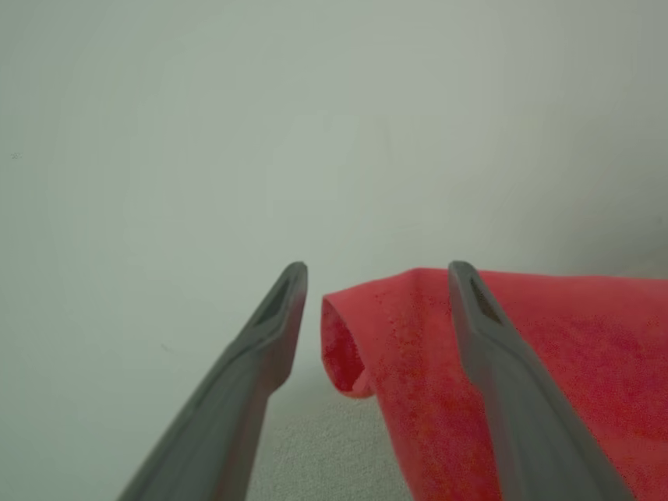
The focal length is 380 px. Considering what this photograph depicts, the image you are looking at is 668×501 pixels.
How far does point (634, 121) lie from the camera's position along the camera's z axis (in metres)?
0.333

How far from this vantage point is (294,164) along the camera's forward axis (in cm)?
36.5

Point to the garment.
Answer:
[576,356]

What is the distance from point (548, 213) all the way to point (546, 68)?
14.8 cm

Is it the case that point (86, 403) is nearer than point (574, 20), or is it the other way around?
point (574, 20)

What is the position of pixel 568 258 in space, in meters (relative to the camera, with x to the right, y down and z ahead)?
(0.278, 0.009, 0.413)

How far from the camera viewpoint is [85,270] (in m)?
0.424

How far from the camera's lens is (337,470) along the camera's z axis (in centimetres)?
24.7

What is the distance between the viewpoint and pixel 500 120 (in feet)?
1.112

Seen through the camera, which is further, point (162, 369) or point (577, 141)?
point (162, 369)

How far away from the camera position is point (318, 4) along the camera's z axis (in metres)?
0.301

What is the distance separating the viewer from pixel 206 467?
0.199 ft

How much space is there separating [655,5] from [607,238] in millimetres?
232

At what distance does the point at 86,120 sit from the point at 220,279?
0.192 meters

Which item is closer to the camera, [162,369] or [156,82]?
[156,82]

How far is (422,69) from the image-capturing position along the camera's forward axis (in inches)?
12.61

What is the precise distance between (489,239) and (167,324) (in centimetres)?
38.7

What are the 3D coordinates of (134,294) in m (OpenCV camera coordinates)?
(-0.222, 0.050, 0.439)
